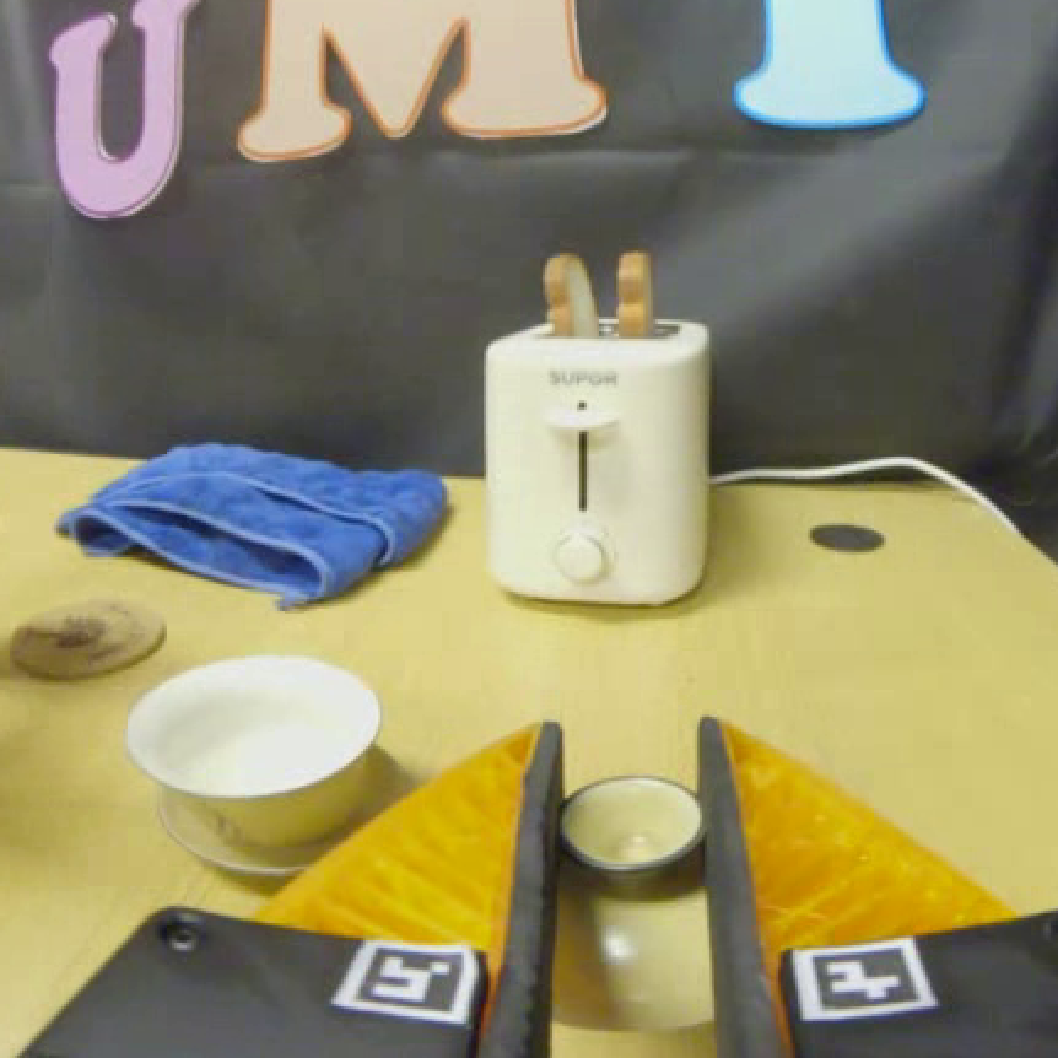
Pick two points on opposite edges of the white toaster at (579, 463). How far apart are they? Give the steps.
Real span: about 13.3 cm
Edges: (484, 463), (708, 463)
Span in the image = 708 - 484 = 224 px
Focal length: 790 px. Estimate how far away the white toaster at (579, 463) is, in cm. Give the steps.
Depth = focal length * real span / span in the image = 790 * 13.3 / 224 = 46.9 cm
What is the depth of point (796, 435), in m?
0.720
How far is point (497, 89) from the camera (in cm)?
71.8
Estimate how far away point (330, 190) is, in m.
0.747
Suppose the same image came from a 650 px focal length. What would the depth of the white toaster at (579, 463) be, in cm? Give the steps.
Depth = focal length * real span / span in the image = 650 * 13.3 / 224 = 38.6 cm
